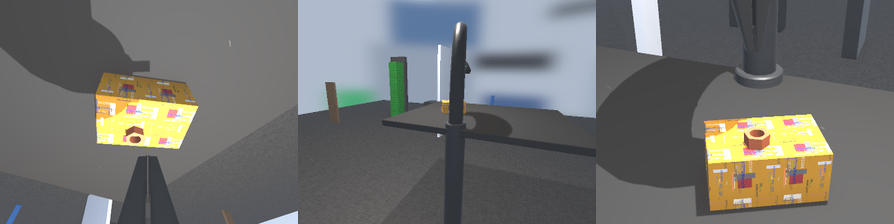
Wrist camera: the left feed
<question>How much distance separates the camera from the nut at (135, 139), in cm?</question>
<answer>23.9 centimetres</answer>
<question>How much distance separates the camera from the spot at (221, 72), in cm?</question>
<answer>25.8 centimetres</answer>
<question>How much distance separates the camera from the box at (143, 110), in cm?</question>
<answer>21.2 centimetres</answer>
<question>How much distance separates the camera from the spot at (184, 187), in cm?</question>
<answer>220.2 centimetres</answer>
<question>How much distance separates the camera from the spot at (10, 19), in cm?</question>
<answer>19.4 centimetres</answer>
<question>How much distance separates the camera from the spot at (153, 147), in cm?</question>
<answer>36.7 centimetres</answer>
